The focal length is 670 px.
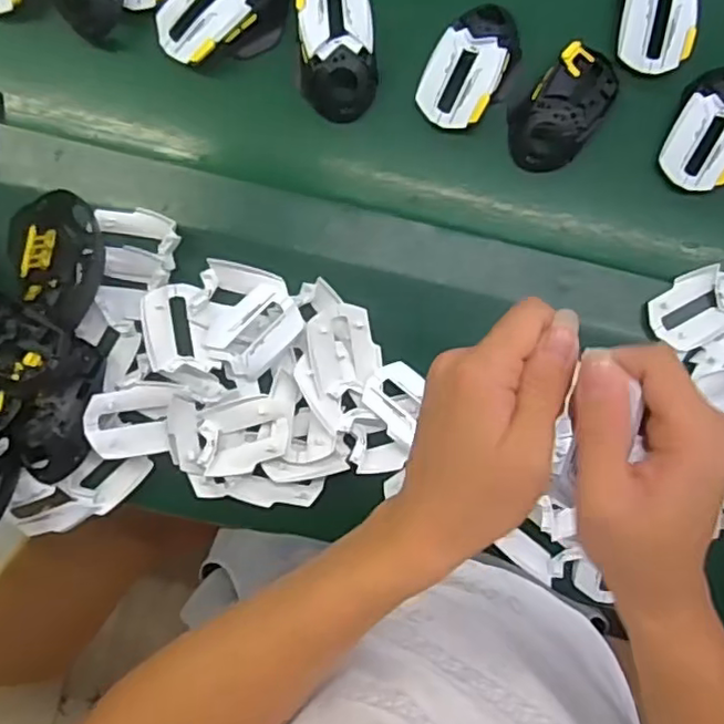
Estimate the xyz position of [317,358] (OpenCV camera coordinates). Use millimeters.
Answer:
(-36, -3, 572)

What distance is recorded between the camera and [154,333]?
1.896 feet

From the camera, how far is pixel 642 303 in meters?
0.576

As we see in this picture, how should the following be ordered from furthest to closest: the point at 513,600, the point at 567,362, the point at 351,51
the point at 351,51 → the point at 513,600 → the point at 567,362

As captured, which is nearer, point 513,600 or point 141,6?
point 513,600

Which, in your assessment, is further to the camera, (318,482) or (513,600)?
(318,482)

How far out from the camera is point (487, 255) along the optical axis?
58.2 cm

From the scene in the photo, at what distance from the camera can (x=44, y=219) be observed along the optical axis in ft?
1.899

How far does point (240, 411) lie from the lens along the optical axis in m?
0.592

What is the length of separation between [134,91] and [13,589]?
52.4 cm

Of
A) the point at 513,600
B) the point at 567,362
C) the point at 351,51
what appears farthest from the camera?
the point at 351,51

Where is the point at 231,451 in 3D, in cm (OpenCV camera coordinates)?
(-10.9, 7.6, 58.7)

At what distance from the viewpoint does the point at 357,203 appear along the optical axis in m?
0.601

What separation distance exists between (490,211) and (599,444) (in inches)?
14.33

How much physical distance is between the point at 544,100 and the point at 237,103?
0.876ft

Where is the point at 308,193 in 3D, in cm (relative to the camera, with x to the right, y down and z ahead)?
(-4.6, -15.1, 60.3)

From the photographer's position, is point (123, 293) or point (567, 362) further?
point (123, 293)

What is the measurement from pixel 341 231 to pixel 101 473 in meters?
0.299

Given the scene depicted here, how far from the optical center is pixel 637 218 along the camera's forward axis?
1.940ft

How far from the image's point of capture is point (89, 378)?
577 mm

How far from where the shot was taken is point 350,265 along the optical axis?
0.593m

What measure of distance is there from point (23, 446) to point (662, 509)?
526 mm

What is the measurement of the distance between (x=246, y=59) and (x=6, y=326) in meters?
0.305
